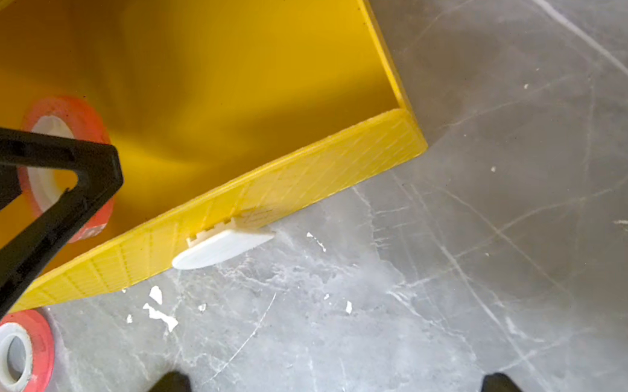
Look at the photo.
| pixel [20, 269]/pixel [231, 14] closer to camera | pixel [20, 269] |
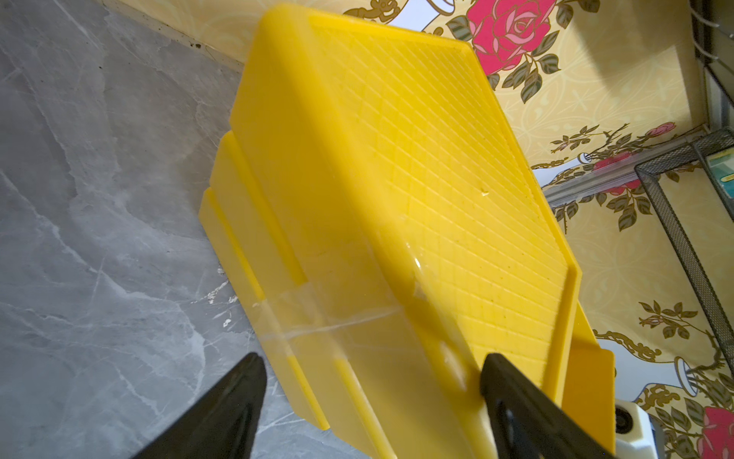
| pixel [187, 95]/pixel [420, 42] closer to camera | pixel [420, 42] |
